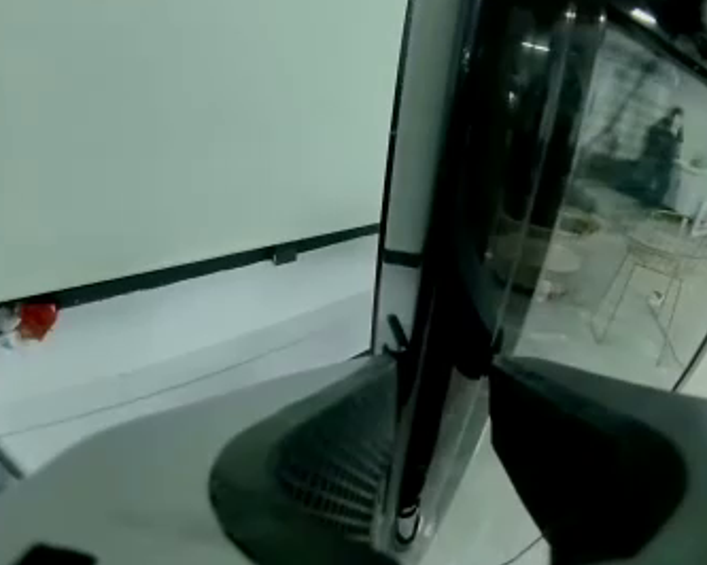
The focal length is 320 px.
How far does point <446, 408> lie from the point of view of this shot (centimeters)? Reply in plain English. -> In camera coordinates, point <446, 408> has a depth of 11.0 centimeters.
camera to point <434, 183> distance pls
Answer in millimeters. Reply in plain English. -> Point <434, 183> is at a depth of 75 millimeters.
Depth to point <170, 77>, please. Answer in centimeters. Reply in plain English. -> Point <170, 77> sits 61.3 centimeters from the camera.
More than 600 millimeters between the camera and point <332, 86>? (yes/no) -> Yes
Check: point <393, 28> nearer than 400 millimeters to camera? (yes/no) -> No
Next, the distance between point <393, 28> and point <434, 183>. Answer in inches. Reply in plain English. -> A string stretched from point <393, 28> to point <434, 183> would measure 40.4 inches.
